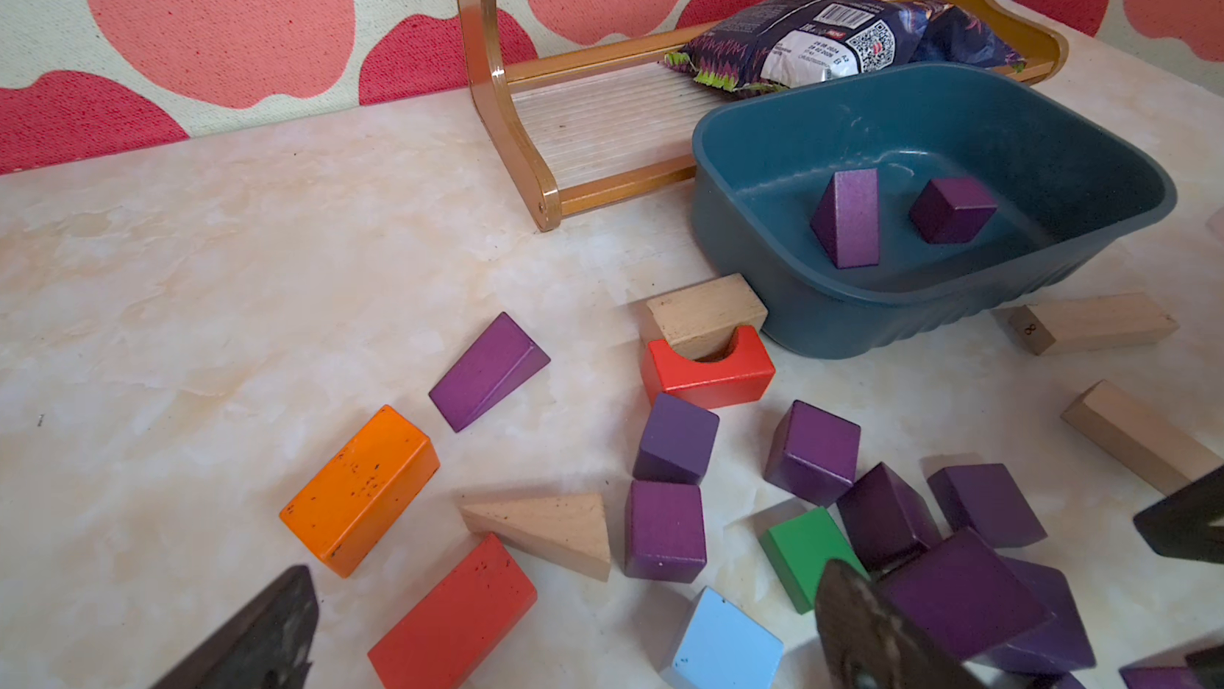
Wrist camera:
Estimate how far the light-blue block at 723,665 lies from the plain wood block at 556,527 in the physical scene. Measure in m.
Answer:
around 0.072 m
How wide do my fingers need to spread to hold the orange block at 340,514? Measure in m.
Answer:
around 0.037 m
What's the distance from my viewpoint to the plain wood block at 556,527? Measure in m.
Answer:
around 0.198 m
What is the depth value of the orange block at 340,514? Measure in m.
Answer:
around 0.201 m
